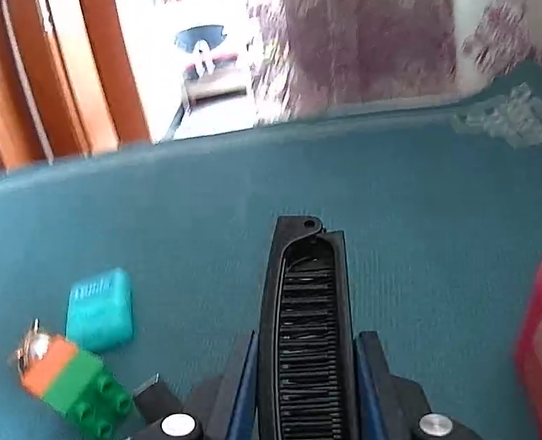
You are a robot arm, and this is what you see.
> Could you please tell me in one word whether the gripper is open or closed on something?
Closed
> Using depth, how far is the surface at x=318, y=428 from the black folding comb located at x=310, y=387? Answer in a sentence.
I'd say 0.4 in.
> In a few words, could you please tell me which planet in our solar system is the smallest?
Mercury
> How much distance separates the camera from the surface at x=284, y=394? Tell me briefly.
About 4.0 in from the camera.
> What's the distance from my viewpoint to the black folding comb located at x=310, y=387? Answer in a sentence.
The black folding comb located at x=310, y=387 sits about 3.9 in away.
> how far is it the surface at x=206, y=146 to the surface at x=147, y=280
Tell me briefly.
Around 7.1 in, point to point.
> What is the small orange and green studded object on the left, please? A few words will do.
A toy brick keychain
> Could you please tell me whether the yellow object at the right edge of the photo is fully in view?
The object at the right edge is red rather than yellow, and it is only partly in view.
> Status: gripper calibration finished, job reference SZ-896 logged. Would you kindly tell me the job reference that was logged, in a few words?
SZ-896
